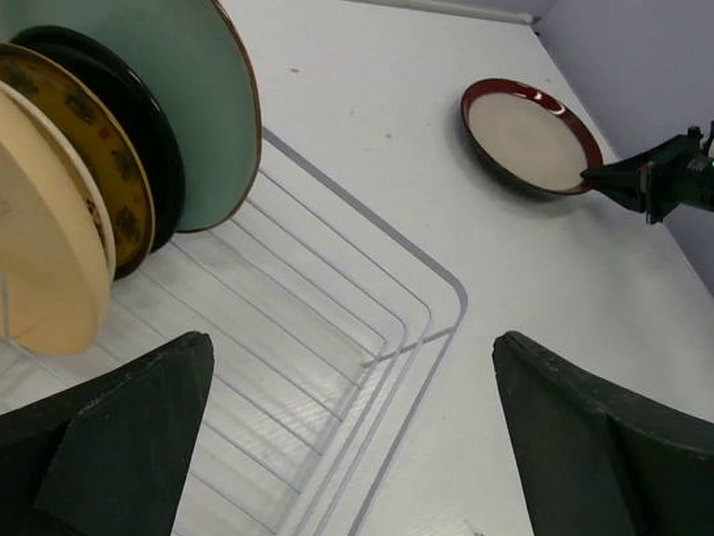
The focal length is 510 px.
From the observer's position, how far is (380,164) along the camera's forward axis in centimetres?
55.7

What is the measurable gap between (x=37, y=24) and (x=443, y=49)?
0.537m

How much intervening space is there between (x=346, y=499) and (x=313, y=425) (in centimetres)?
5.9

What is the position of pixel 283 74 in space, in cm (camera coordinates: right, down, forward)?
(-7.9, -21.1, 56.4)

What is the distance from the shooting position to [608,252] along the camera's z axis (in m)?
0.656

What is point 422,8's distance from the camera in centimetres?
76.9

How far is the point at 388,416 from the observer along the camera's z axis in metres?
0.418

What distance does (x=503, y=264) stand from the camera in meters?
0.562

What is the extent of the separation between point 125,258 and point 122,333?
0.075 m

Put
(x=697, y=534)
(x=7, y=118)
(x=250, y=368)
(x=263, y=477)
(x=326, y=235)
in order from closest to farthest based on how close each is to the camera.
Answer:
(x=697, y=534) → (x=7, y=118) → (x=263, y=477) → (x=250, y=368) → (x=326, y=235)

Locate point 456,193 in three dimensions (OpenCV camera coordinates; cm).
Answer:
(11.4, -8.5, 58.6)

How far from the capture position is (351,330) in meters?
0.441

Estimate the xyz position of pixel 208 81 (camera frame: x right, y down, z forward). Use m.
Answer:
(-0.085, -0.107, 0.300)

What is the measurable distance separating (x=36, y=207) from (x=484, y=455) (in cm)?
37.9

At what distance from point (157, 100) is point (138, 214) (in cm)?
6.9

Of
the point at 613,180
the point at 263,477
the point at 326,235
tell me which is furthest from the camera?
the point at 613,180

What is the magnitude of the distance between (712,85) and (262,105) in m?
0.640

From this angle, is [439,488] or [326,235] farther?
[326,235]

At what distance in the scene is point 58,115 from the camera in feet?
0.940

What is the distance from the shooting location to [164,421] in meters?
0.113

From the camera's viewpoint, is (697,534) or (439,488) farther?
(439,488)

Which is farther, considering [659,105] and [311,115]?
[659,105]

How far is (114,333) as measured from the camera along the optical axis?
362 mm
